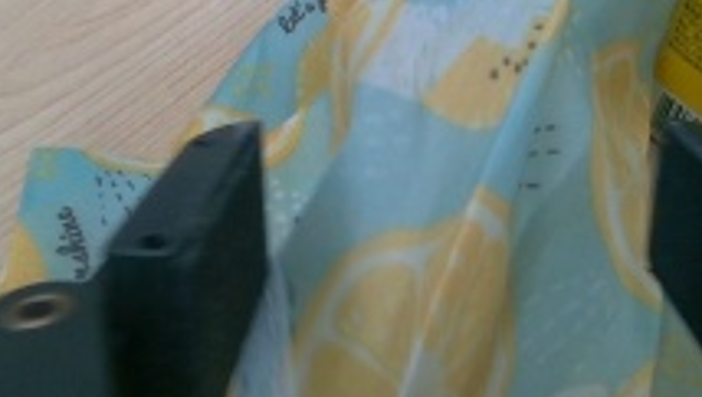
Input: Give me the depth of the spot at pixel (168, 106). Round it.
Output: Its depth is about 20 cm.
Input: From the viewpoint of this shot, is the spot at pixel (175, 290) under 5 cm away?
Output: No
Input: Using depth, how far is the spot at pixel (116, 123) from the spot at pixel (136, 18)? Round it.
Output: Estimated: 4 cm.
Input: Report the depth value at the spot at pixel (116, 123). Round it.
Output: About 20 cm from the camera.
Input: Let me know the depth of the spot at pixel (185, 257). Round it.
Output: Maybe 7 cm.
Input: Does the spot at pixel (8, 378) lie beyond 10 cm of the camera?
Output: No
